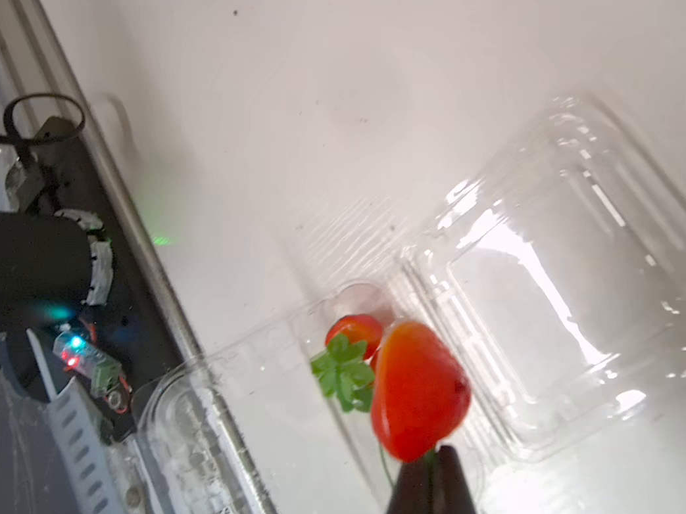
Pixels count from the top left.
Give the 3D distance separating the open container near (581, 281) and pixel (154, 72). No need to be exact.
11 inches.
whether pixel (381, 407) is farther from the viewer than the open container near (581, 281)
No.
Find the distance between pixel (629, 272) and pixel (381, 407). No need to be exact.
5 inches.
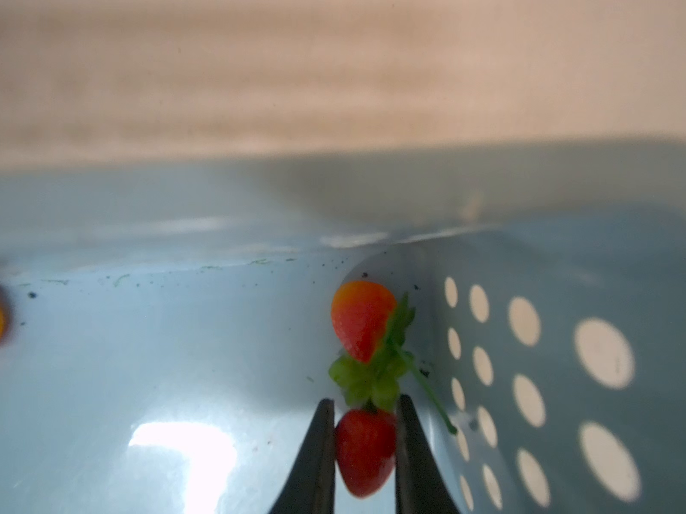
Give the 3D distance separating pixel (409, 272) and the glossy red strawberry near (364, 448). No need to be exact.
2 inches.
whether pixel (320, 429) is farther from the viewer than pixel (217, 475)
No.
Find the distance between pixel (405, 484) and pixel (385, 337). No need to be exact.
2 inches.
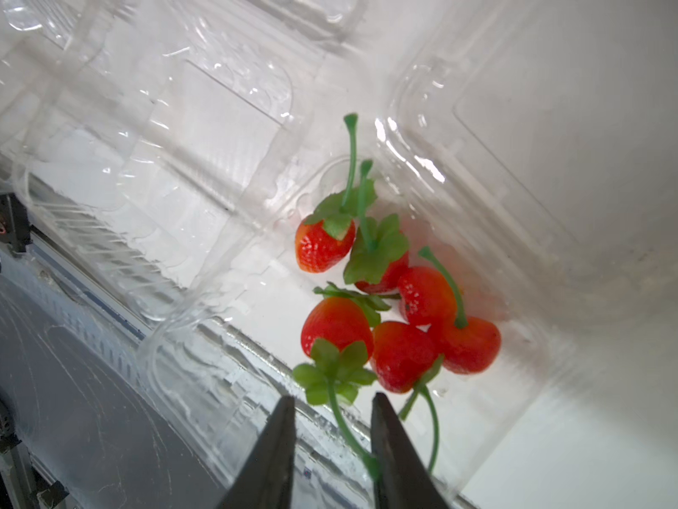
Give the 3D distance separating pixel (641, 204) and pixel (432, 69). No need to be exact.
3 inches.
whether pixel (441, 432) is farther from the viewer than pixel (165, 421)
No.
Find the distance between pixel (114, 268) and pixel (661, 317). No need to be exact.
11 inches.
